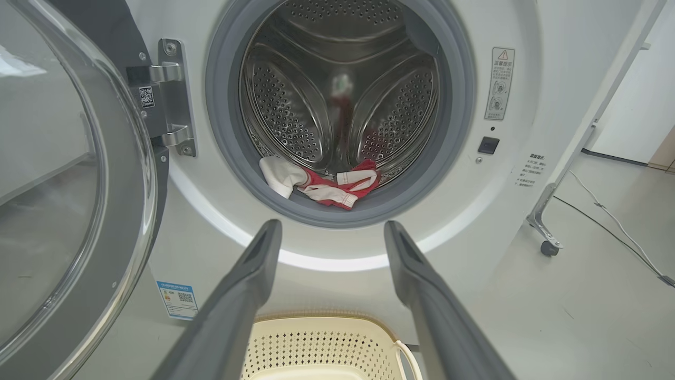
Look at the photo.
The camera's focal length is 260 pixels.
Distance of the surface at (x=397, y=343) from the lens?
A. 39.1 cm B. 5.1 cm C. 10.0 cm D. 19.8 cm
Answer: A.
Which of the clothes located at (x=327, y=184) and the surface at (x=73, y=366) is at the front, depth-wise?
A. the clothes located at (x=327, y=184) B. the surface at (x=73, y=366)
Answer: B.
How much distance separates the camera from the surface at (x=437, y=174)?
A. 73.4 cm B. 340.5 cm C. 158.1 cm D. 34.1 cm
Answer: D.
From where the camera stands, is the surface at (x=378, y=104) or the surface at (x=95, y=217) closer?
A. the surface at (x=378, y=104) B. the surface at (x=95, y=217)
Answer: B.
Is the distance from the camera to the surface at (x=452, y=58) smaller than the distance from the camera to the surface at (x=459, y=259)?
A. Yes B. No
Answer: A.
